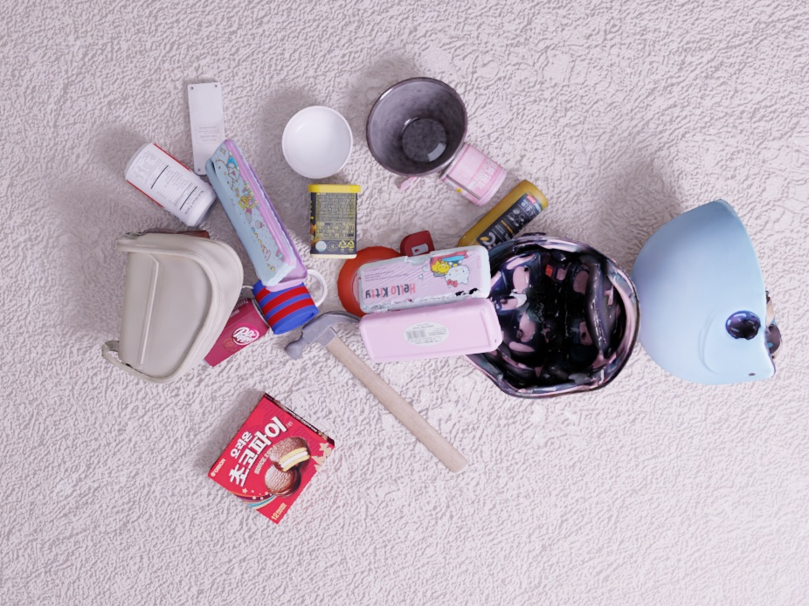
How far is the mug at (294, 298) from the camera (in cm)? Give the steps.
Opposite edges: (256, 307), (327, 291)
Actual span ≈ 10.8 cm
Span in pixels = sqrt((327 - 256)^2 + (307 - 291)^2) = 73 px
Focal length ≈ 800 px
Depth = focal length * actual span / span in pixels = 800 * 10.8 / 73 = 118.4 cm
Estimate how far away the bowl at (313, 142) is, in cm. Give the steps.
Opposite edges: (317, 105), (317, 179)
Actual span ≈ 10.9 cm
Span in pixels = 179 - 105 = 74 px
Depth = focal length * actual span / span in pixels = 800 * 10.9 / 74 = 117.8 cm
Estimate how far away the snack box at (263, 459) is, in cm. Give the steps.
Opposite edges: (300, 417), (240, 499)
Actual span ≈ 15.8 cm
Span in pixels = sqrt((300 - 240)^2 + (499 - 417)^2) = 102 px
Depth = focal length * actual span / span in pixels = 800 * 15.8 / 102 = 123.9 cm
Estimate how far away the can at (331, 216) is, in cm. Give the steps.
Opposite edges: (334, 184), (334, 257)
Actual span ≈ 10.6 cm
Span in pixels = 257 - 184 = 73 px
Depth = focal length * actual span / span in pixels = 800 * 10.6 / 73 = 116.2 cm
